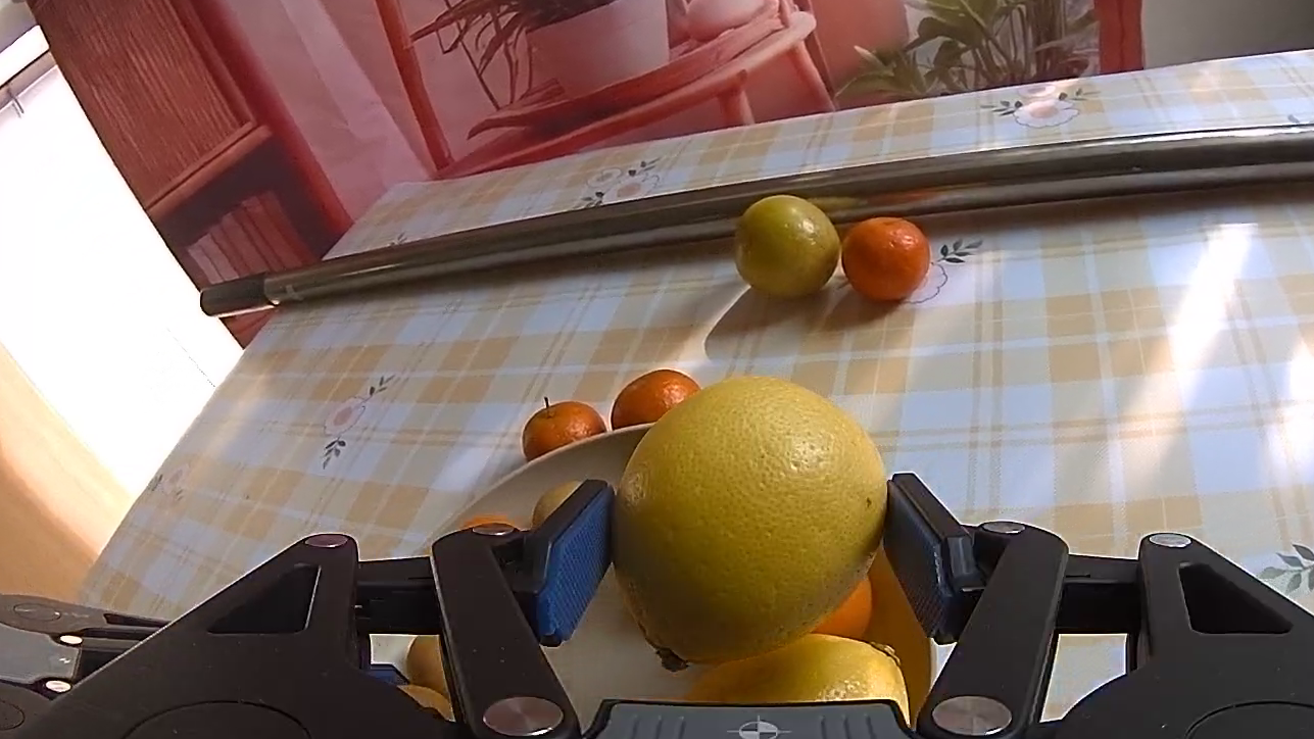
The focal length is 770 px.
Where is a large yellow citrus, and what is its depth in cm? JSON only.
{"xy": [749, 521], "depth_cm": 11.4}
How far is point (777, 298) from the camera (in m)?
0.357
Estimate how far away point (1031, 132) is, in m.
0.403
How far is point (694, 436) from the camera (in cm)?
12.2
